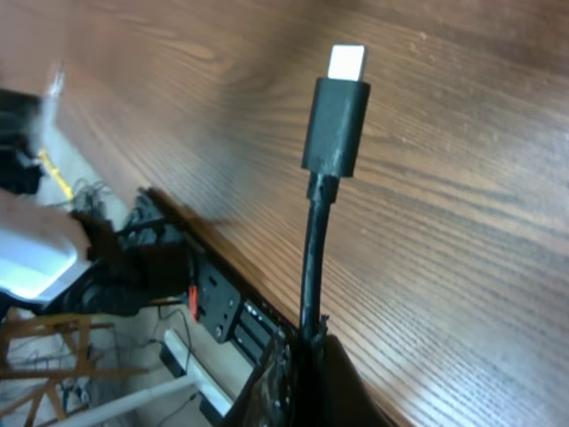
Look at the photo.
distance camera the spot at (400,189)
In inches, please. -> 11.9 in
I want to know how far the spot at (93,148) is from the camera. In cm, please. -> 69.4 cm
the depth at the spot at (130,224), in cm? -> 54.9 cm
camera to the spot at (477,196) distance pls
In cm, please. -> 26.4 cm
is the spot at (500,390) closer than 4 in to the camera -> nope
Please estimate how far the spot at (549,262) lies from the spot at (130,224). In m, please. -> 0.495 m
